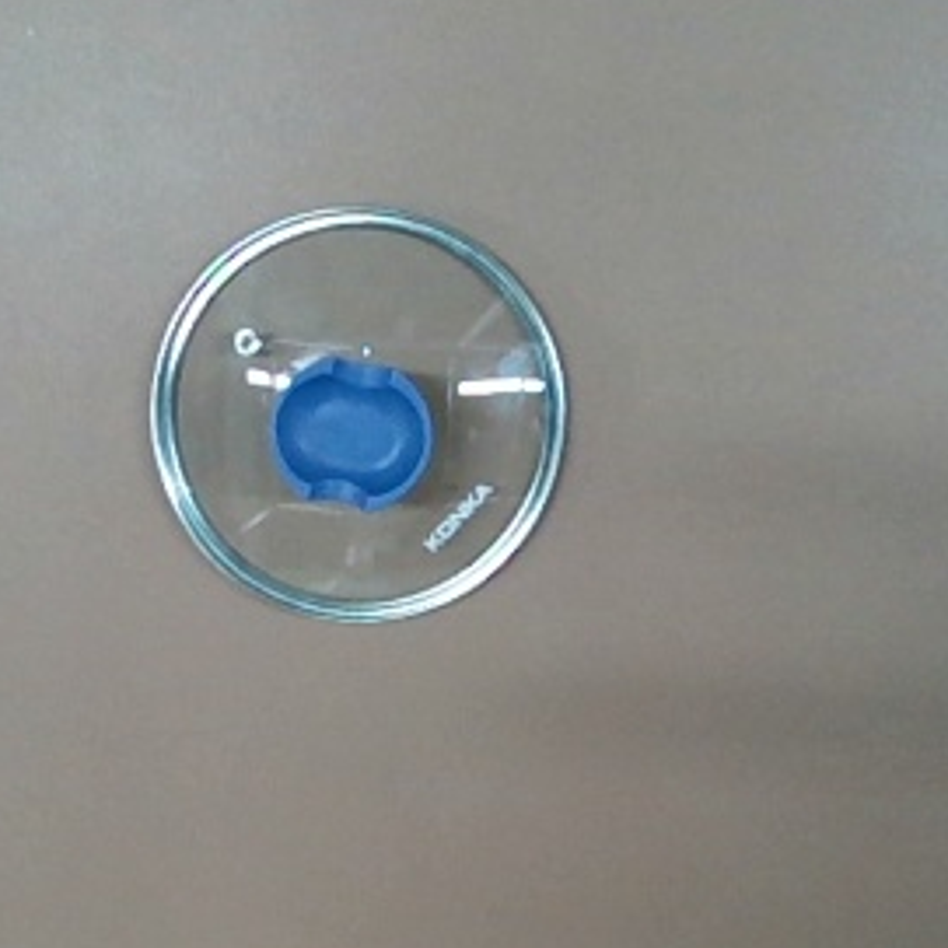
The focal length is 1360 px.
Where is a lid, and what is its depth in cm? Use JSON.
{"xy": [362, 421], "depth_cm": 51.2}
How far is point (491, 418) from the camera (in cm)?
56.4
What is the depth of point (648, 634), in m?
0.583
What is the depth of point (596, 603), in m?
0.581
